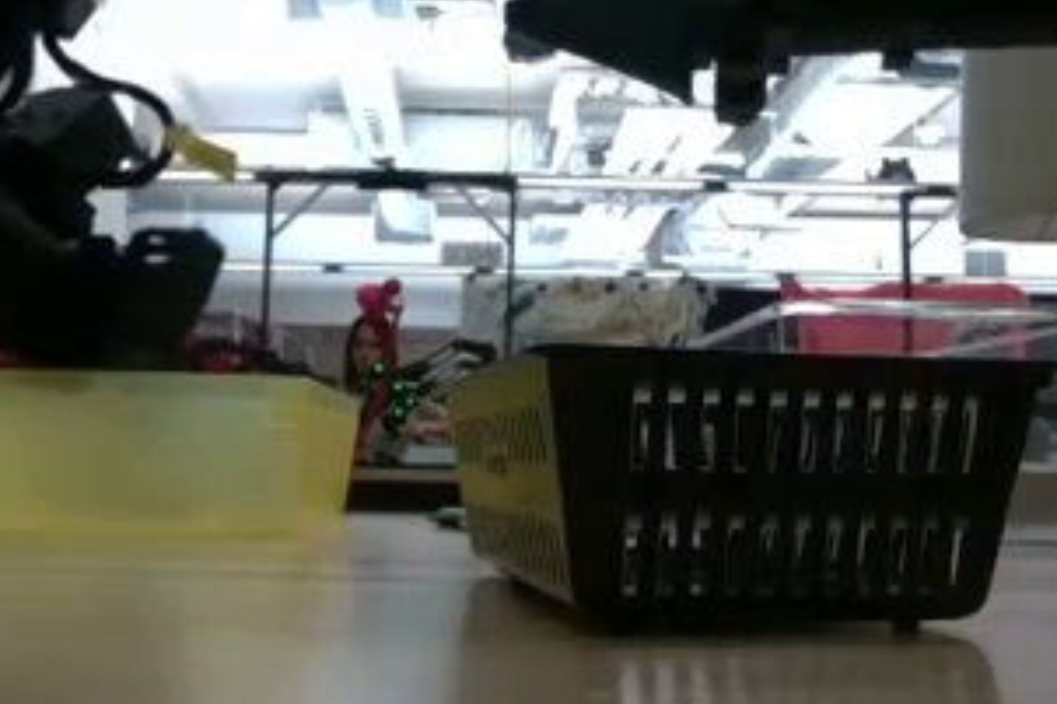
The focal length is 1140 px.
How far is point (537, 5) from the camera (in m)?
0.44
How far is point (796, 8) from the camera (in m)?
0.38
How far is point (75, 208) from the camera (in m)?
0.47
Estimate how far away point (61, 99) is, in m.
0.49
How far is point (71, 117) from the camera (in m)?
0.47
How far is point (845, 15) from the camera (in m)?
0.37
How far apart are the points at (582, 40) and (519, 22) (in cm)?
2.5
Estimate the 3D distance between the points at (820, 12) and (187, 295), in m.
0.25
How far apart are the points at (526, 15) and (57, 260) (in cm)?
21.1
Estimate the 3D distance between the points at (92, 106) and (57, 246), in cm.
6.2
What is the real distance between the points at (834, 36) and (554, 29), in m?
0.11
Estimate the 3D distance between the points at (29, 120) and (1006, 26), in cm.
37.9
